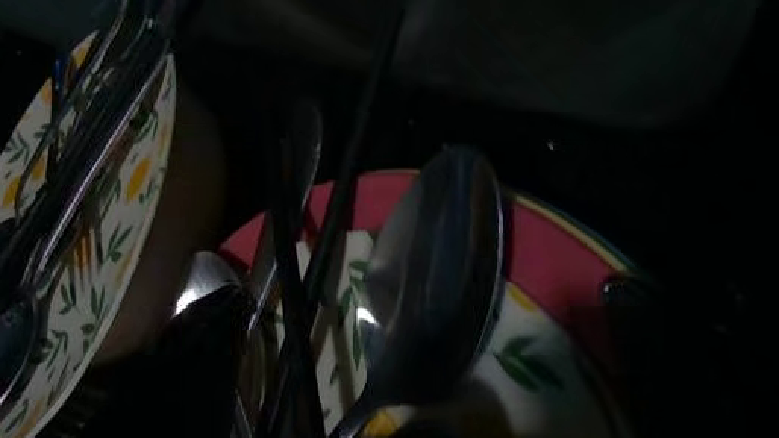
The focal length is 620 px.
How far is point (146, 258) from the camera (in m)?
0.20
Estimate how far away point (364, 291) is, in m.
0.16
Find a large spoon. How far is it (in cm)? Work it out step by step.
Location: (431, 278)
Opposite edges: (402, 404), (471, 147)
Size in the image = sqrt((471 - 402)^2 + (404 - 147)^2) = 266 px
Physical size ≈ 6.1 cm
Distance = focal length * physical size / size in the image = 620 * 6.1 / 266 = 14.2 cm
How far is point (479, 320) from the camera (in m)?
0.13
